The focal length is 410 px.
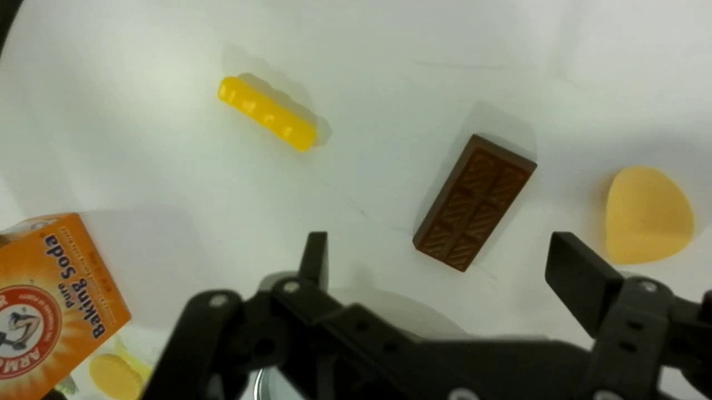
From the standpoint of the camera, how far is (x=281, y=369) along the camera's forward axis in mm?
115

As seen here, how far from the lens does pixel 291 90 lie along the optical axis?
0.210m

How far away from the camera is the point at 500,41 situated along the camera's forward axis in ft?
0.597

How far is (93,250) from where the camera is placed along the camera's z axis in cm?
28.2

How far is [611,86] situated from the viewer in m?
0.179

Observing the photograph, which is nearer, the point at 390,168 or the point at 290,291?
the point at 290,291

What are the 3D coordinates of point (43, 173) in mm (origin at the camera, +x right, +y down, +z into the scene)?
(-208, -18, 269)

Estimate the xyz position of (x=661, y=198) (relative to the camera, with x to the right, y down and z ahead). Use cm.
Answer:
(14.0, -0.1, 19.0)

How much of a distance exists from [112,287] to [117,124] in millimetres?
124

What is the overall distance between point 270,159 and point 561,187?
15.2 cm

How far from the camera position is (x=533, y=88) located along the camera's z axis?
0.609 feet

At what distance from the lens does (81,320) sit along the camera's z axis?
0.266m

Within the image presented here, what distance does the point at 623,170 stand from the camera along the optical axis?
190mm

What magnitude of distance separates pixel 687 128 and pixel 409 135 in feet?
0.397

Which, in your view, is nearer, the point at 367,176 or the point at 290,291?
the point at 290,291

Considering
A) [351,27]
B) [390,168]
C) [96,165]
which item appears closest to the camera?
[351,27]

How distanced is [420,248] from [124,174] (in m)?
0.189

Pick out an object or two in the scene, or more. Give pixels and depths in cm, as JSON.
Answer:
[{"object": "chocolate bar", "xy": [474, 203], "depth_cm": 19.9}, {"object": "bumpy yellow stick", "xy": [267, 113], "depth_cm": 20.6}, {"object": "yellow chip", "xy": [648, 216], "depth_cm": 19.4}]
